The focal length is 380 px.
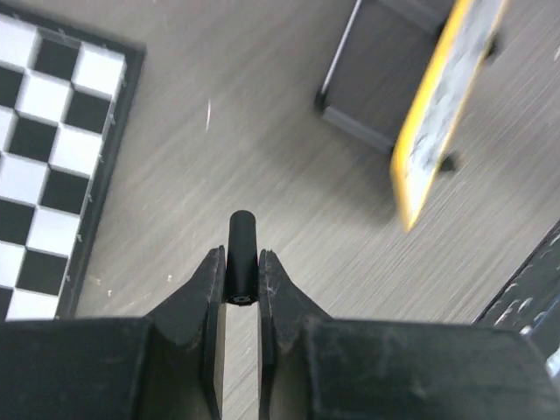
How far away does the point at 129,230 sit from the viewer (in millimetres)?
341

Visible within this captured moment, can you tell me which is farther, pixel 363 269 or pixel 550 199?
pixel 550 199

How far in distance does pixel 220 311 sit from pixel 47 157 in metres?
0.28

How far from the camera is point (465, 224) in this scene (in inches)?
17.77

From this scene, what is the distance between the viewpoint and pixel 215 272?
0.372 ft

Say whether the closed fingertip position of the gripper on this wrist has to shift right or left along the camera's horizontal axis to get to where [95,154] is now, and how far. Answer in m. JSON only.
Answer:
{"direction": "left", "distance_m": 0.142}

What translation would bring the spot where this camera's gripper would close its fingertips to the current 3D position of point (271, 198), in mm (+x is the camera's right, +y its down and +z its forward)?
(7, -31, 233)

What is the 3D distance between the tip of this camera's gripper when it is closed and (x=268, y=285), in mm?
47

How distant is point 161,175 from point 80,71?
0.367ft

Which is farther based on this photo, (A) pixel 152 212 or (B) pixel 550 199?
(B) pixel 550 199

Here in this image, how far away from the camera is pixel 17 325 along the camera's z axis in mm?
32

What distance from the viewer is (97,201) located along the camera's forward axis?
0.31 metres

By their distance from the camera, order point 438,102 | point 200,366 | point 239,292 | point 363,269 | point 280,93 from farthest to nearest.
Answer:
point 363,269
point 280,93
point 438,102
point 239,292
point 200,366

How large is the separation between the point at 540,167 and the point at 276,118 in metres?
0.33

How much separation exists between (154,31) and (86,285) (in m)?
0.24

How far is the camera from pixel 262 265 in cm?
12.2

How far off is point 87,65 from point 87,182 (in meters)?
0.10

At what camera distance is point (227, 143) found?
1.207 ft

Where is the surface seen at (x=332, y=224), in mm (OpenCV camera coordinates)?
(53, 15, 402)

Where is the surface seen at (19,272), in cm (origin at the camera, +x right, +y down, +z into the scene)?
(-21.7, 5.2, 29.5)

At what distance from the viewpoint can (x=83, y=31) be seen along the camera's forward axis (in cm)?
31.0

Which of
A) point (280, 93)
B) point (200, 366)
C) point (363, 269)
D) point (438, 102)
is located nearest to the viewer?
point (200, 366)

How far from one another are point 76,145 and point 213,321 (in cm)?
28.4

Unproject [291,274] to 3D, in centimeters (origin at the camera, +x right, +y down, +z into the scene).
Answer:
(1.1, 6.6, 38.9)

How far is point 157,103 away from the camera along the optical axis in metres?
0.35

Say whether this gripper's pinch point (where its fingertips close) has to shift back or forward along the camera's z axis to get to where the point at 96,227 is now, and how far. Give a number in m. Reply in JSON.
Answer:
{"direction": "forward", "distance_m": 0.166}

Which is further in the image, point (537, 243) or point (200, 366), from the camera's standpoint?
point (537, 243)
